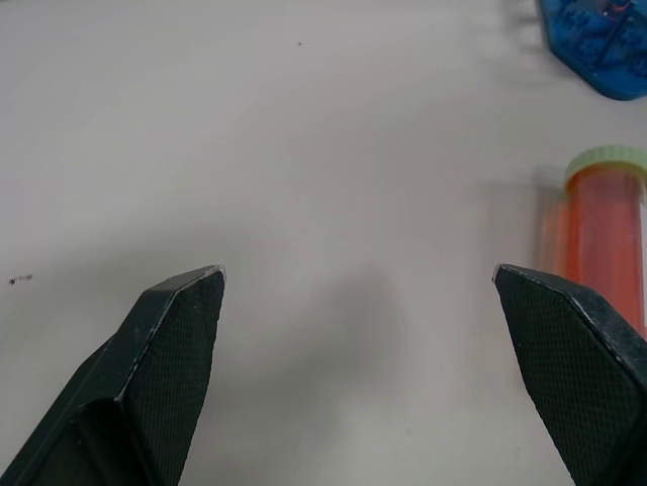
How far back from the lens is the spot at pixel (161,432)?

About 6.5 cm

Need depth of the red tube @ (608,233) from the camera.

About 15.6 cm

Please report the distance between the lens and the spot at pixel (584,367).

About 6.7 cm

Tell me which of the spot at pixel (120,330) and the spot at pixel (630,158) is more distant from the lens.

The spot at pixel (630,158)

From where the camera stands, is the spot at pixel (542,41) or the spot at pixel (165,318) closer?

The spot at pixel (165,318)

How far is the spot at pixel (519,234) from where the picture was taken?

About 18.2 cm

